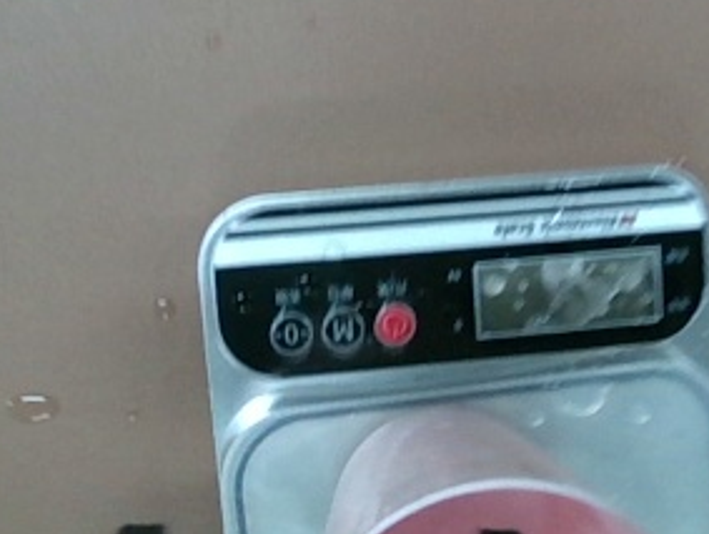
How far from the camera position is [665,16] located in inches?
11.29

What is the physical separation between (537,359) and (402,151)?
0.072 m

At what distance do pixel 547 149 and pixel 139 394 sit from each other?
0.143m

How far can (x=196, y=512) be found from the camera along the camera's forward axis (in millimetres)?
303

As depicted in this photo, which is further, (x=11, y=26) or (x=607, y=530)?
(x=11, y=26)

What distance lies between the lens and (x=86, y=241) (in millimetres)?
285

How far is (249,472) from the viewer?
0.886ft

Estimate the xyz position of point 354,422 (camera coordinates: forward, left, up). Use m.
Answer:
(0.271, 0.000, -0.043)

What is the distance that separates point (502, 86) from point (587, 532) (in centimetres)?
13.0

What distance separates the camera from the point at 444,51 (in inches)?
11.15

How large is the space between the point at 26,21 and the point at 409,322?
13.7cm

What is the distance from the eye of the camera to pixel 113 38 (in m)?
0.275

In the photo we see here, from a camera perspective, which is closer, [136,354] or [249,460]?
[249,460]

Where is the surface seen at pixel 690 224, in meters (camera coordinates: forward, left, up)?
(0.278, -0.097, 0.012)

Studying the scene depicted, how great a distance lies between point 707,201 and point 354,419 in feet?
0.424

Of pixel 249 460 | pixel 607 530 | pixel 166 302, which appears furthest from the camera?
pixel 166 302

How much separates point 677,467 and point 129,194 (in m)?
0.175

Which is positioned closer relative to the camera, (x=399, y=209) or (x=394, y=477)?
(x=394, y=477)

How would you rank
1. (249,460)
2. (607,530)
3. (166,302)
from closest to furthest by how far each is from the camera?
(607,530) → (249,460) → (166,302)

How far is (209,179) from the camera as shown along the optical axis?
0.934ft

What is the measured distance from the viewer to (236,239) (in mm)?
268

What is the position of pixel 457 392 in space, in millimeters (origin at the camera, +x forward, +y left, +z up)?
(275, -29, -35)

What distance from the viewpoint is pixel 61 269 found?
0.939 feet
